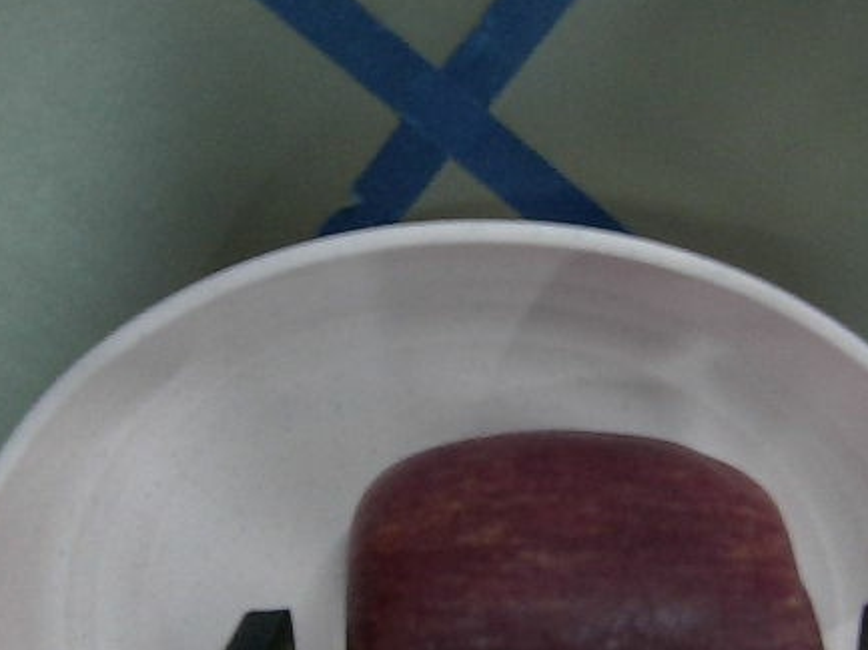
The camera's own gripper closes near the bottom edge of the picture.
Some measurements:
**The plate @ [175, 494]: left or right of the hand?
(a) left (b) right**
(a)

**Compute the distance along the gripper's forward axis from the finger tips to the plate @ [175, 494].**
0.020 meters.

